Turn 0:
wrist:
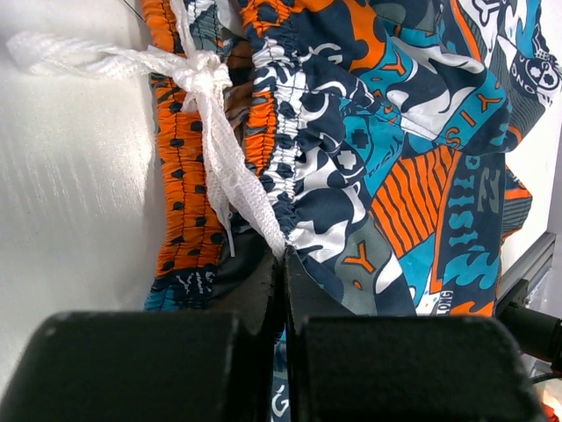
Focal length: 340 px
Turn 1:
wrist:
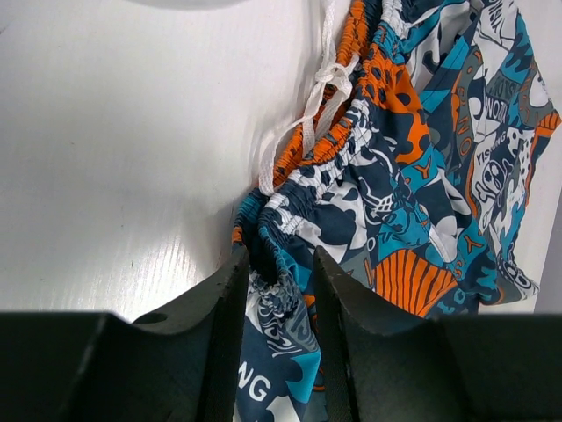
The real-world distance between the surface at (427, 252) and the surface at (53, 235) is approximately 285 mm.
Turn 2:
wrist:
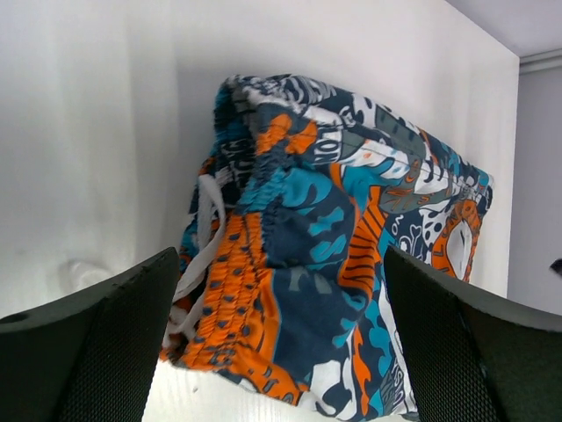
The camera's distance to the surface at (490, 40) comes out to 528 mm.
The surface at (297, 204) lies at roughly 206 mm from the camera.
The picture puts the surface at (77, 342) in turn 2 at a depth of 75 mm.
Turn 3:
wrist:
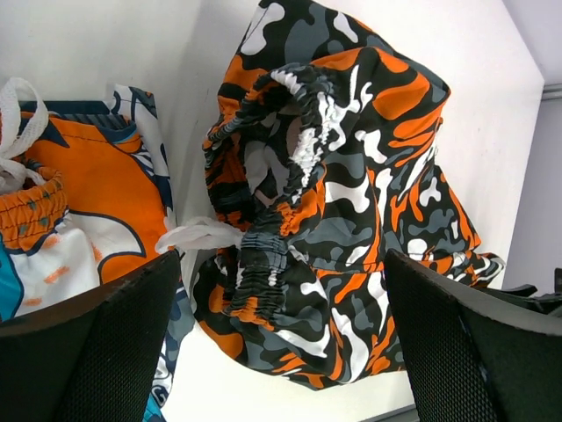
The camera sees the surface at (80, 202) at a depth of 211 mm.
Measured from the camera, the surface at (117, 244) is 222 mm away.
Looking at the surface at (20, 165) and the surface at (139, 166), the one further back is the surface at (139, 166).
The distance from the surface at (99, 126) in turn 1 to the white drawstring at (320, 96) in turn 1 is 119 mm.
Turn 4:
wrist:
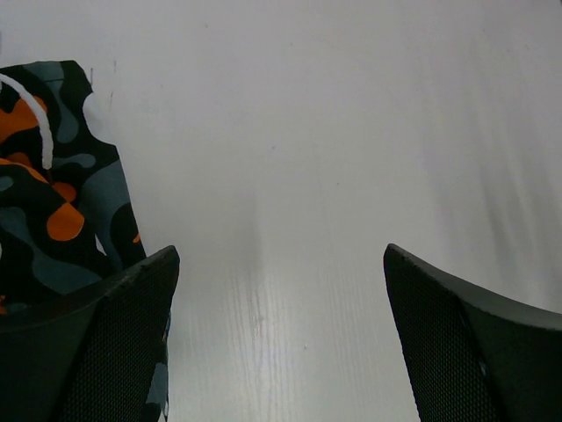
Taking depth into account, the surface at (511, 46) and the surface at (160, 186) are 589 mm apart.
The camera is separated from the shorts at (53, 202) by 153 mm.
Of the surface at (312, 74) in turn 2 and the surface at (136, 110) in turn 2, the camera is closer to the surface at (136, 110) in turn 2.
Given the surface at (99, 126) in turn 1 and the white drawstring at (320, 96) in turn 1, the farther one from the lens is the white drawstring at (320, 96) in turn 1.
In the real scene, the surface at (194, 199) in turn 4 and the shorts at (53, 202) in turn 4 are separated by 105 mm, point to point.
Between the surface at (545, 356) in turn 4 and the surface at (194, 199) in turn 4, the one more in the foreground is the surface at (545, 356) in turn 4.
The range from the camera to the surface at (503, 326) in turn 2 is 68 mm.
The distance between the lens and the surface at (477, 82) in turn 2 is 500 mm.
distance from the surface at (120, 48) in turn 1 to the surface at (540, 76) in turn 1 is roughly 607 mm
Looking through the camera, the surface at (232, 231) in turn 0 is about 147 mm away.
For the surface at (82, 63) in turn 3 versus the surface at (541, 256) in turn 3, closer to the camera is the surface at (82, 63) in turn 3.
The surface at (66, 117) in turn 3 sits 201 mm from the camera.
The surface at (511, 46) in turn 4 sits 527 mm from the camera.
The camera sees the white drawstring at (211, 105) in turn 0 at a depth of 130 mm.
